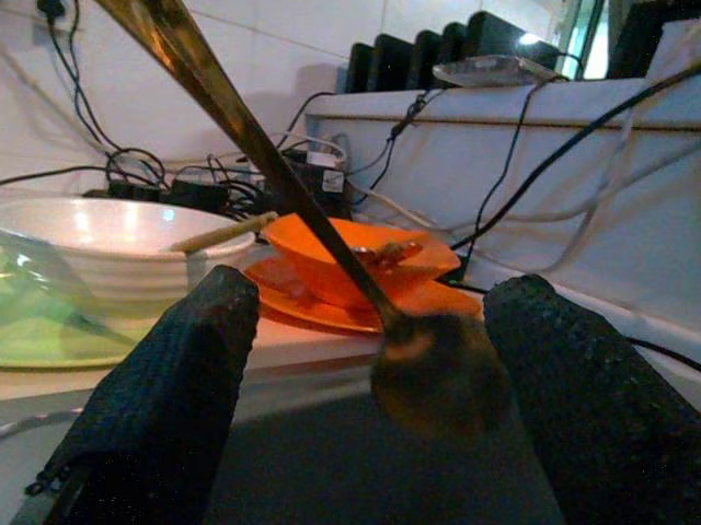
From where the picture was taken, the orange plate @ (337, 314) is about 37.0 cm away.
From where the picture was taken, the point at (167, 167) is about 77.5 cm away.
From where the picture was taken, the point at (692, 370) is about 34.4 cm away.
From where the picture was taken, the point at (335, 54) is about 88.2 cm away.
